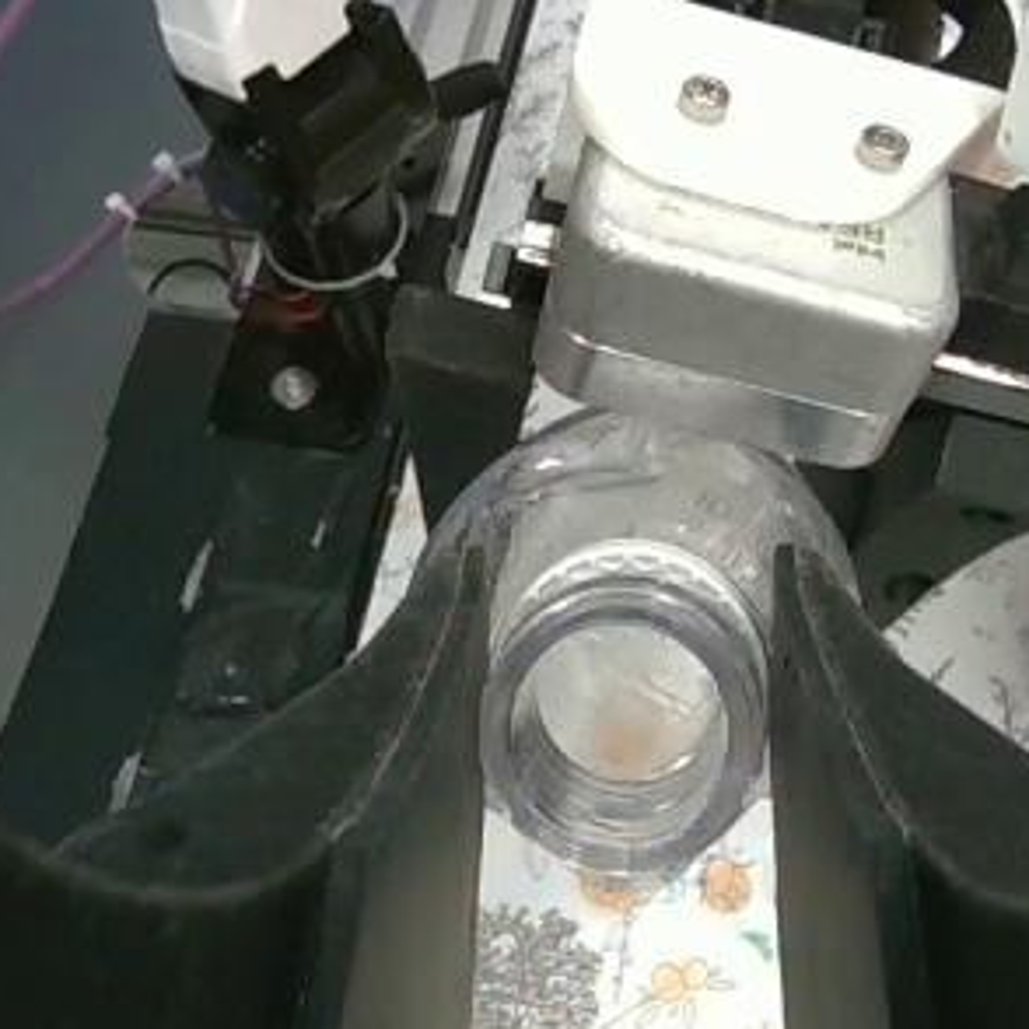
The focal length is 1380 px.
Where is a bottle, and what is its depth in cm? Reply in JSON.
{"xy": [631, 537], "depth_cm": 13.6}
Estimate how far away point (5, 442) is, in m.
0.585
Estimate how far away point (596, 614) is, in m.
0.129
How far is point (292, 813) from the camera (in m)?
0.079
